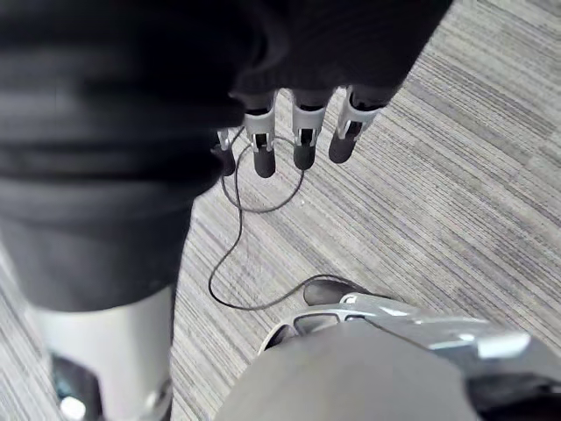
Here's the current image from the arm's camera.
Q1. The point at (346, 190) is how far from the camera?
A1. 55.4 cm

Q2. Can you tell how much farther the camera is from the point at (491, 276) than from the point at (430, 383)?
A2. 33.6 cm

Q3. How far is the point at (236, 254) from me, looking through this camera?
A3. 59.3 cm

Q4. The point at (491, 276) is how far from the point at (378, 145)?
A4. 32.2 cm

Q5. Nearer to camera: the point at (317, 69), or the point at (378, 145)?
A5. the point at (317, 69)

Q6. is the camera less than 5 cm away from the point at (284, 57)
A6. no

